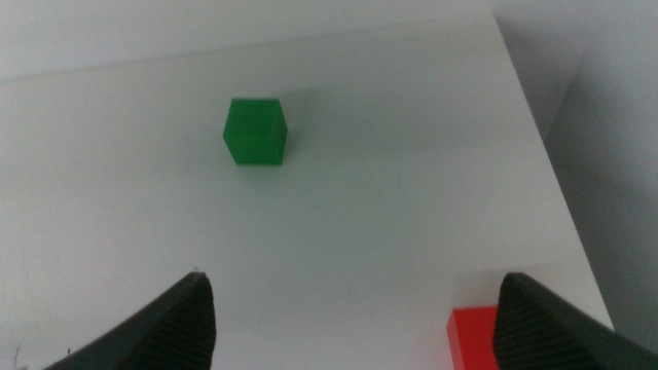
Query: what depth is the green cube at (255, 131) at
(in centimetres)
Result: About 46.5 cm.
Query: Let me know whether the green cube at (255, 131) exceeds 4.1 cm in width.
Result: yes
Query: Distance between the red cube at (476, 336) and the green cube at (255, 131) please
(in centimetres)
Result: Around 27.5 cm.
